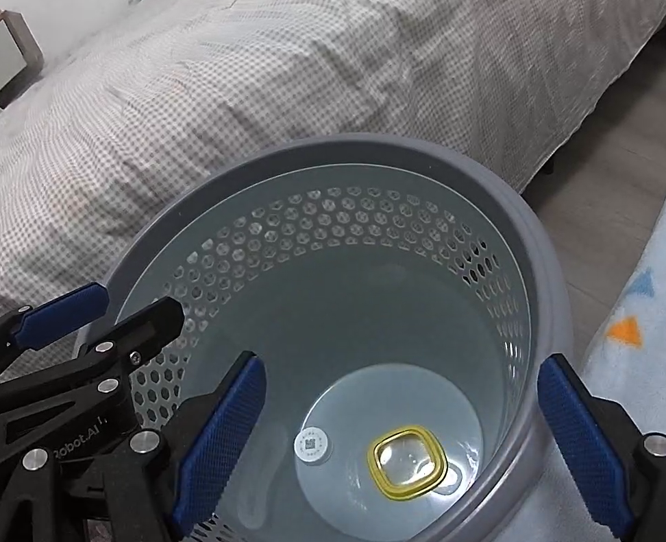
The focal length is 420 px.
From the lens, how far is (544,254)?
158 mm

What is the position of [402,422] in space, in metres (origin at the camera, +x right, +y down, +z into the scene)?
(0.063, 0.145, 0.381)

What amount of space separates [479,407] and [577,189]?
22.24 inches

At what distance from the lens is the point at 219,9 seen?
1.529 ft

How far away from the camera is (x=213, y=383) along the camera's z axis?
0.315 metres

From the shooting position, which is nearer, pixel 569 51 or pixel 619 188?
pixel 569 51

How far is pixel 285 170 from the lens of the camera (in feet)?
0.913

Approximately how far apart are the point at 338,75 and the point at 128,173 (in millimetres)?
200

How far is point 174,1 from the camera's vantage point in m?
0.739

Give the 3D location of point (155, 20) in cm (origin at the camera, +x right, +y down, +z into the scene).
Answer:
(-34.8, -44.5, 62.9)

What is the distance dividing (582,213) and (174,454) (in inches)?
30.50

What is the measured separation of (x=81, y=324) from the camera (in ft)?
0.623

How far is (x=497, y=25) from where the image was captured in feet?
1.374

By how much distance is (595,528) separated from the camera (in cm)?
11.0

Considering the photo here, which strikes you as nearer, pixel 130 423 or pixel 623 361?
pixel 130 423

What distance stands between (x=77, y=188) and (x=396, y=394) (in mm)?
342

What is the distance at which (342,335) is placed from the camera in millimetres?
384

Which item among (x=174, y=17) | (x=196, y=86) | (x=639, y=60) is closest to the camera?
(x=196, y=86)

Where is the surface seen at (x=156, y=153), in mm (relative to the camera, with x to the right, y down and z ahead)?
(-143, -89, 305)

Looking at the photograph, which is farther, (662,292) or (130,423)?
(662,292)

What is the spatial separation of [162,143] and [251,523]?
0.294 meters

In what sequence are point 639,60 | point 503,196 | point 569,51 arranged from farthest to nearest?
point 639,60 → point 569,51 → point 503,196

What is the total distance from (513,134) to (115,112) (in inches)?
19.79
